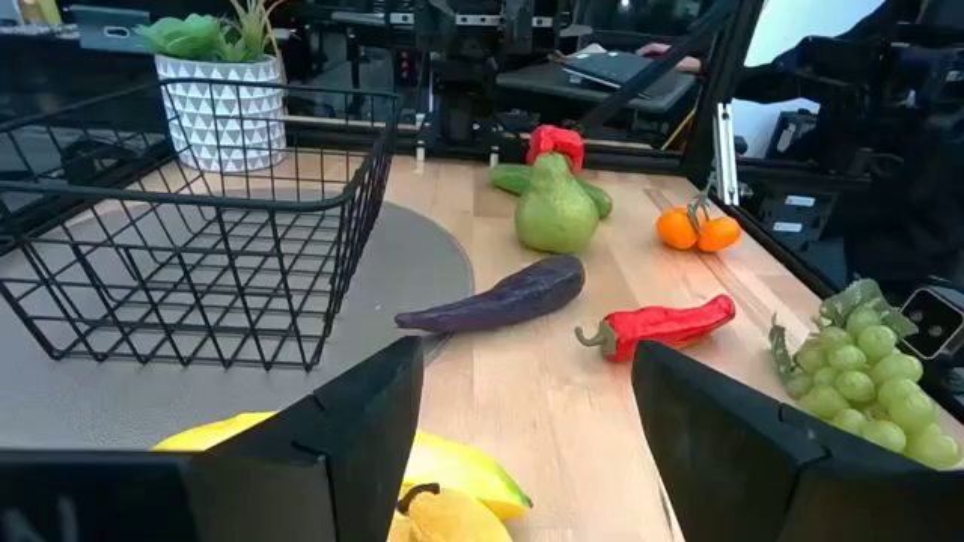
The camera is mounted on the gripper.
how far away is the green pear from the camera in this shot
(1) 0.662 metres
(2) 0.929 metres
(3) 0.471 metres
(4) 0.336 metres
(3) 0.471 metres
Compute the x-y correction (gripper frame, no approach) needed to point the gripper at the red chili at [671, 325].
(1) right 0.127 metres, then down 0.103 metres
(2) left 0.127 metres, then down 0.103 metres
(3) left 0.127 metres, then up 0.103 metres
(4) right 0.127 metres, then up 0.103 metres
(1) right 0.127 metres, then down 0.103 metres
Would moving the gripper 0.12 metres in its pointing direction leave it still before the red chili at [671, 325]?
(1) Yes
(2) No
(1) Yes
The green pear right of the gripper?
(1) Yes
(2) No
(1) Yes
